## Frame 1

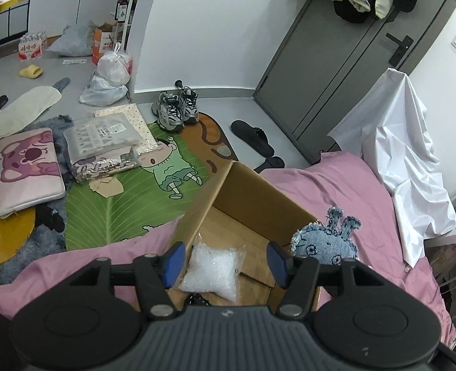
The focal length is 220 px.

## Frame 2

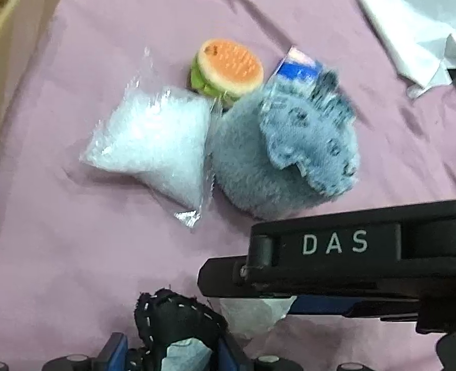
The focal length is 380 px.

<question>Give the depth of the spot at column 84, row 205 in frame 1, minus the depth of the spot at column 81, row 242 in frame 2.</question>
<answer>19.1 in</answer>
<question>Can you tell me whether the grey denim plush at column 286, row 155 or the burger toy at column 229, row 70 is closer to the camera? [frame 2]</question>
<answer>the grey denim plush</answer>
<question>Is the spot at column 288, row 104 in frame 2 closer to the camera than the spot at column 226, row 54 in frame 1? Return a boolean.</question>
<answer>true</answer>
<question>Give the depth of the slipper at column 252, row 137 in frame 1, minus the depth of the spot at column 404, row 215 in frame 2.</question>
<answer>43.0 in</answer>
